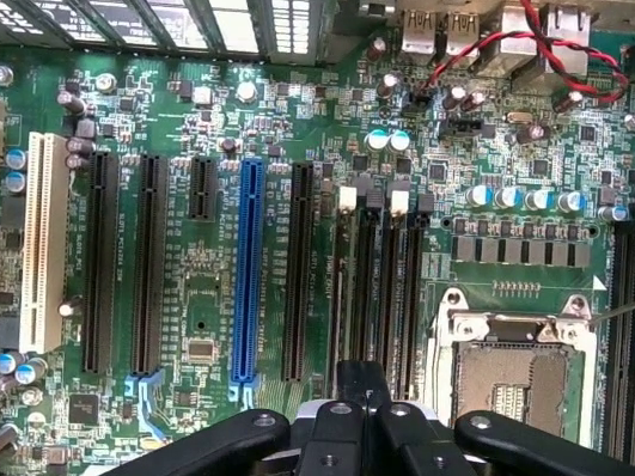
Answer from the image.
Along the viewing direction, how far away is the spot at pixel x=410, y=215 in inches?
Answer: 7.8
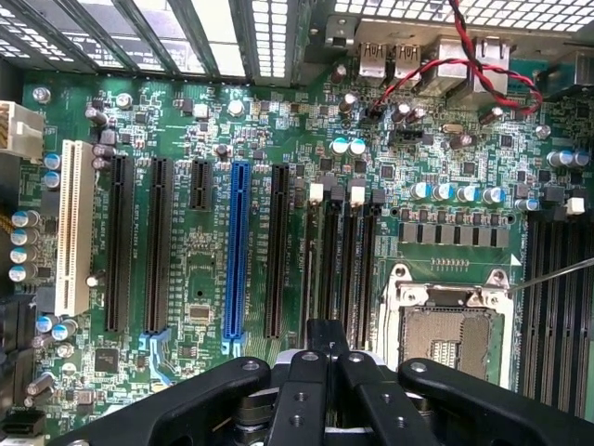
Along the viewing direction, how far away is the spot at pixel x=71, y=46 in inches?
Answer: 6.4
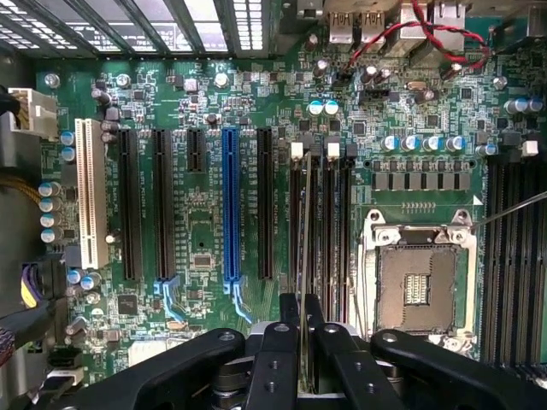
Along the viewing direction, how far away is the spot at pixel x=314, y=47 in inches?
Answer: 7.7
